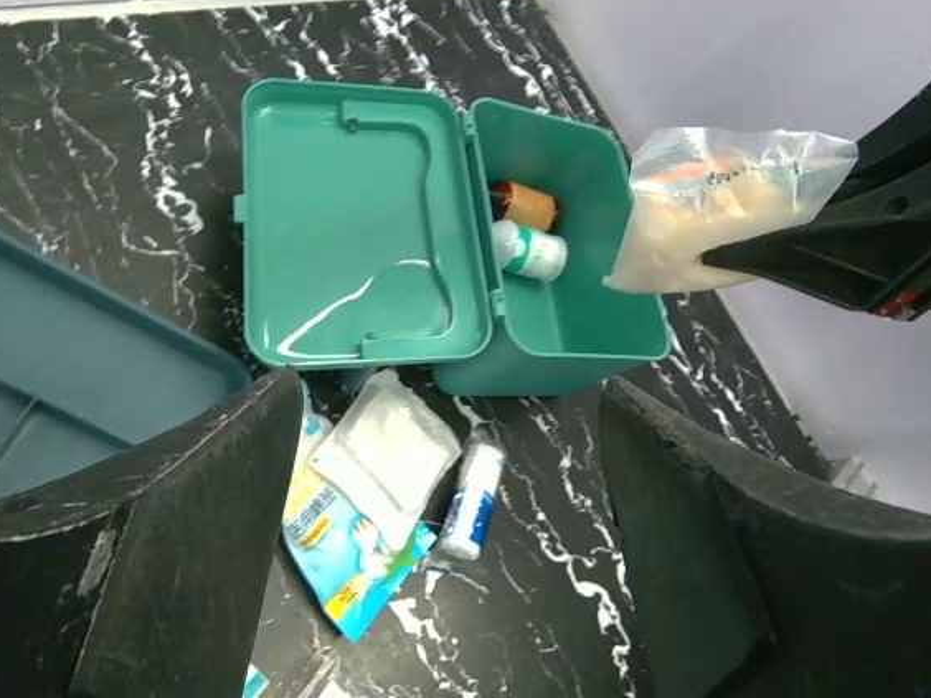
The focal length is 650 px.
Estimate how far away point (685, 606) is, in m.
0.093
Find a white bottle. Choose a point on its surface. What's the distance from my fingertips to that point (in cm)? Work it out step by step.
Where the fingertips would meet: at (445, 388), depth ~ 14.9 cm
White bottle: at (529, 253), depth ~ 58.2 cm
Ahead = object depth - fingertip depth = 58.2 - 14.9 = 43.3 cm
Right of the fingertips ~ 6.9 cm
Down from the fingertips ~ -6.6 cm
Straight-line distance = sqrt(ahead**2 + right**2 + down**2) = sqrt(43.3**2 + 6.9**2 + (-6.6)**2) = 44.3 cm
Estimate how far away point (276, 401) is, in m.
0.132
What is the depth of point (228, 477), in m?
0.105
